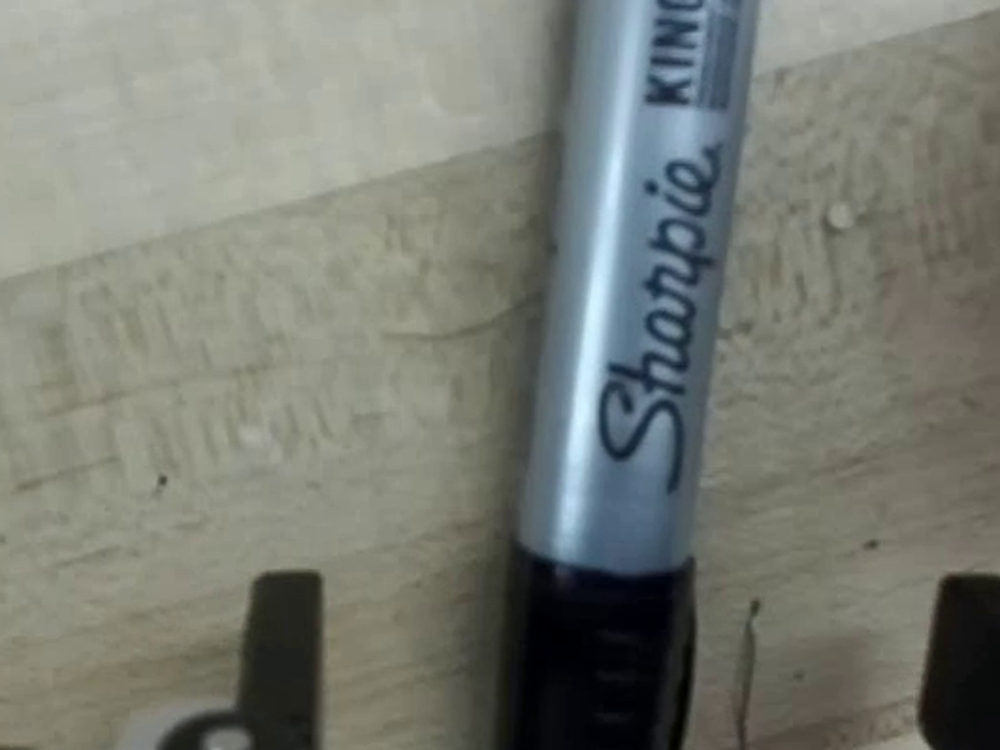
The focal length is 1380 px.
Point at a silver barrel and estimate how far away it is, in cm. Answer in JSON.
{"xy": [645, 287], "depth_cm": 15.7}
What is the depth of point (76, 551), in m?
0.180
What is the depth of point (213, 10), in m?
0.167
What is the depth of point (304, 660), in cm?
13.8
